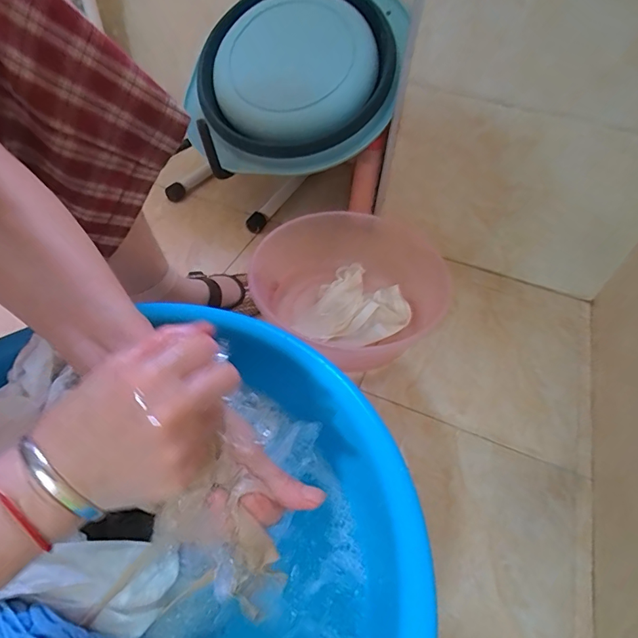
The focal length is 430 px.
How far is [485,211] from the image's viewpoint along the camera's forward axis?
0.71 metres

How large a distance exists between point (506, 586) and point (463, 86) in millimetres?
656

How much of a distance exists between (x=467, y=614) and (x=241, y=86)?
2.657 ft

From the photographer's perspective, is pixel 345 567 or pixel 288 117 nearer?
pixel 345 567

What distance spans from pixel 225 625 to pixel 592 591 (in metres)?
0.40

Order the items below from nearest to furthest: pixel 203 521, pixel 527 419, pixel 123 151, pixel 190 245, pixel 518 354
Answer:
pixel 203 521 < pixel 123 151 < pixel 527 419 < pixel 518 354 < pixel 190 245

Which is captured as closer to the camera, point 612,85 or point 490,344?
point 612,85

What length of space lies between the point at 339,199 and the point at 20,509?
0.75 m

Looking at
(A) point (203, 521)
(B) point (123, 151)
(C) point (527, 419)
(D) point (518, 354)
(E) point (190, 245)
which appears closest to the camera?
(A) point (203, 521)

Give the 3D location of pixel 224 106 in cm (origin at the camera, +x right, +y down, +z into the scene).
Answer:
(-16.3, -36.7, 74.3)

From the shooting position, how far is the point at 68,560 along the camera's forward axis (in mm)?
323

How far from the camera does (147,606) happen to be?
0.35 meters

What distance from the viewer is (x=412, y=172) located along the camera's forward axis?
2.365 ft

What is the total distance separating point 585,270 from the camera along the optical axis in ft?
2.45

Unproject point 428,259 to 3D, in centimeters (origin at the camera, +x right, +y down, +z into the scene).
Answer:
(17.9, -9.7, 70.7)

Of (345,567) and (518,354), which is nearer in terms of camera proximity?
(345,567)

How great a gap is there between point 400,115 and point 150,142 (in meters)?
0.41

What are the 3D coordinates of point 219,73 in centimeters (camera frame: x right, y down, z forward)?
(-17.1, -42.1, 74.2)

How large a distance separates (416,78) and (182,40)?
60.5cm

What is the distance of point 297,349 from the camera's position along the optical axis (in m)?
0.45

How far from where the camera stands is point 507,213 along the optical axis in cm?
70.8

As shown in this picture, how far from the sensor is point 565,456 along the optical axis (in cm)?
57.3

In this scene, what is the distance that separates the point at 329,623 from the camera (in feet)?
1.20
